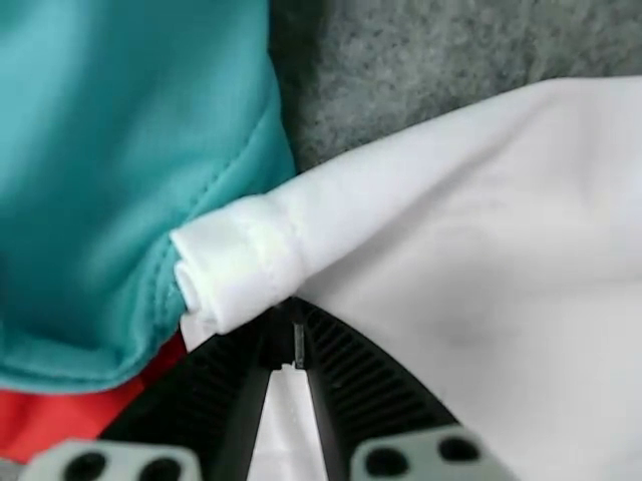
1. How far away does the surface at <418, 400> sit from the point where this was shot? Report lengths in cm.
8.5 cm from the camera.
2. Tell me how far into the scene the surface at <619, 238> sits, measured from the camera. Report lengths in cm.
Approximately 11.6 cm.
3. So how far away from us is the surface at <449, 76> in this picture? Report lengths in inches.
About 4.2 in.
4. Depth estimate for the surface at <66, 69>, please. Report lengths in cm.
6.7 cm, roughly.
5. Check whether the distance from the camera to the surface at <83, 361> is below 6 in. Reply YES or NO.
YES
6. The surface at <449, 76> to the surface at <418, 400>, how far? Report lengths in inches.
Around 2.9 in, point to point.
